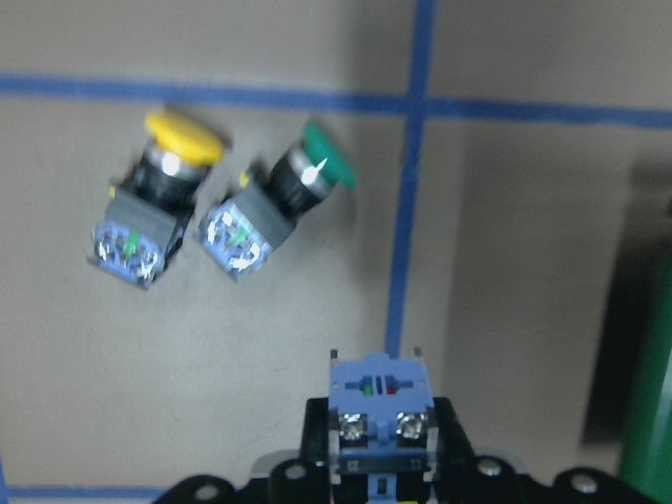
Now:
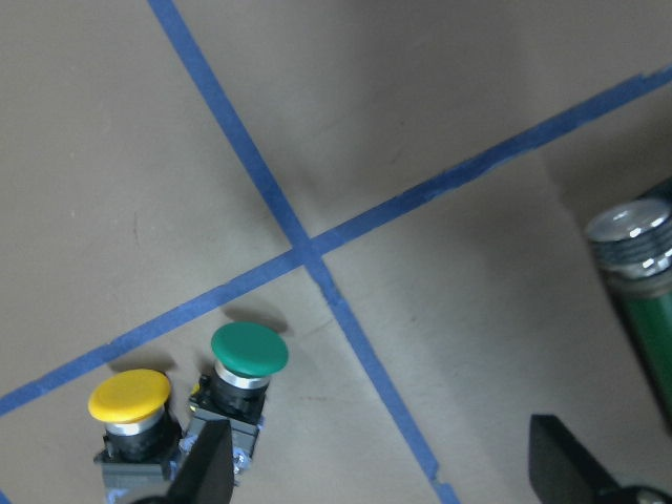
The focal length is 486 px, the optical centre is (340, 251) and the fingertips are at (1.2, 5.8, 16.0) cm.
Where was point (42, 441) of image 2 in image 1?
[40, 144]
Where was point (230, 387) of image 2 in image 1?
[294, 180]
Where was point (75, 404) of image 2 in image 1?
[100, 128]
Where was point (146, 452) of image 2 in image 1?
[168, 203]
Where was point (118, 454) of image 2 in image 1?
[141, 187]
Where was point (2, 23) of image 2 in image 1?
out of view
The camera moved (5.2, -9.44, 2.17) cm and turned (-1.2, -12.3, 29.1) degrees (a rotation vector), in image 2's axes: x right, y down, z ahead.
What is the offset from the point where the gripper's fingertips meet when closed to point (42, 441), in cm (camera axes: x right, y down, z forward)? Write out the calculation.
In image 1: (40, 144)
Lens distortion: small
Without the rotation = (40, 144) rotated by (1.2, 12.3, -29.1) degrees = (151, 265)
Disparity in y = 265 - 441 = -176 px
Pixels from centre = 265 - 251 = 14 px
Depth = (focal length * move down - pixels from centre * move ahead) / disparity = (486 * (-9.44) - 14 * 2.17) / (-176) = (-4587.84 - 30.38) / (-176) = -4618.22 / (-176) = 26.2 cm
Right of the camera = (x - centre x) * depth / focal length = (42 - 340) * 26.2 / 486 = -16.1 cm
Down from the camera = (y - centre y) * depth / focal length = (441 - 251) * 26.2 / 486 = 10.2 cm
Offset = (right, down, depth) - fingertips = (-16.1, 10.2, 26.2) - (1.2, 5.8, 16.0) = (-17.3, 4.4, 10.2) cm
Would closing now pinch that exact spot? no
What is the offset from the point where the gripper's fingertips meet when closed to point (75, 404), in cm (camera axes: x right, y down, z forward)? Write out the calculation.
In image 1: (100, 128)
Lens distortion: small
Without the rotation = (100, 128) rotated by (1.2, 12.3, -29.1) degrees = (186, 226)
Disparity in y = 226 - 404 = -178 px
Pixels from centre = 226 - 251 = -25 px
Depth = (focal length * move down - pixels from centre * move ahead) / disparity = (486 * (-9.44) - (-25) * 2.17) / (-178) = (-4587.84 - (-54.25)) / (-178) = -4533.59 / (-178) = 25.5 cm
Right of the camera = (x - centre x) * depth / focal length = (75 - 340) * 25.5 / 486 = -13.9 cm
Down from the camera = (y - centre y) * depth / focal length = (404 - 251) * 25.5 / 486 = 8.0 cm
Offset = (right, down, depth) - fingertips = (-13.9, 8.0, 25.5) - (1.2, 5.8, 16.0) = (-15.1, 2.2, 9.5) cm
Would closing now pinch that exact spot? no
